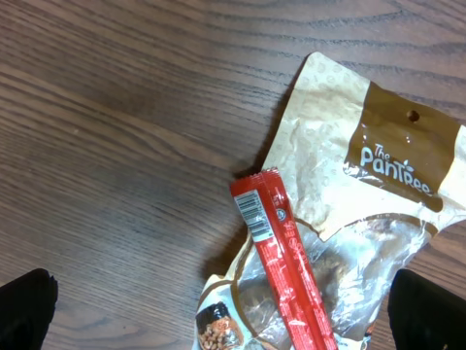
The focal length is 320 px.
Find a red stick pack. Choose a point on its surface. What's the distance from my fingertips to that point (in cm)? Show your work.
Where the fingertips would meet: at (213, 287), depth: about 9.5 cm
Red stick pack: at (257, 191), depth: about 20.2 cm
Ahead = object depth - fingertip depth = 20.2 - 9.5 = 10.7 cm
Right of the fingertips: about 2.7 cm
Down from the fingertips: about -2.4 cm
Straight-line distance = sqrt(ahead^2 + right^2 + down^2) = sqrt(10.7^2 + 2.7^2 + (-2.4)^2) = 11.3 cm
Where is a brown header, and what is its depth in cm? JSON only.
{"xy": [402, 142], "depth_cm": 19.3}
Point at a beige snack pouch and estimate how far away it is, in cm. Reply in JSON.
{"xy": [388, 169], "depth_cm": 19.2}
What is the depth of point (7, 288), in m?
0.08
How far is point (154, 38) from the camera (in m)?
0.19
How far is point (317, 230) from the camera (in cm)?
20.7
